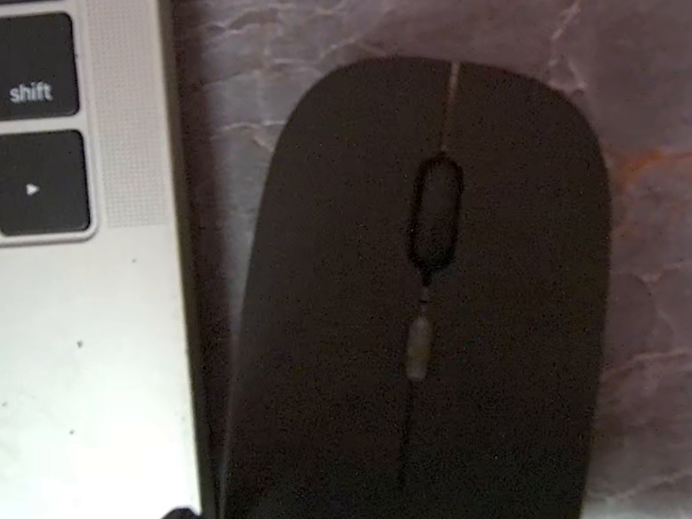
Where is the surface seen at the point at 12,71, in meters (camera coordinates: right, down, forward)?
(-0.058, -0.032, 0.116)

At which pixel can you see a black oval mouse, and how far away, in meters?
(416, 371), 0.093 meters

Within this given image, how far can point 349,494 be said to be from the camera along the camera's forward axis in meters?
0.096

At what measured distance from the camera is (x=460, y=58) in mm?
104

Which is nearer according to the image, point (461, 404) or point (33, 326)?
point (461, 404)

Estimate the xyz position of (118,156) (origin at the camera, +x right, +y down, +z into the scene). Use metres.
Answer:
(-0.040, -0.018, 0.115)

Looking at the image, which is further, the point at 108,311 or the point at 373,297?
the point at 108,311

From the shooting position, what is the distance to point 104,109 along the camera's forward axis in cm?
11.4

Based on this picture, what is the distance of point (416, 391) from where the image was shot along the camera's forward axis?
0.306 feet

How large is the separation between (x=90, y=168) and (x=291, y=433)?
0.190ft

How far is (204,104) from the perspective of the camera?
0.378 ft

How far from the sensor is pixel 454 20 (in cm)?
10.4

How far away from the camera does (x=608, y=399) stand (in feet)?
0.353

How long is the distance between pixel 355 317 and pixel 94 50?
0.214ft

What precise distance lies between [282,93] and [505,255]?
0.165 feet

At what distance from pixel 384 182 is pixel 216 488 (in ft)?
0.223

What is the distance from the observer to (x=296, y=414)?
0.321ft
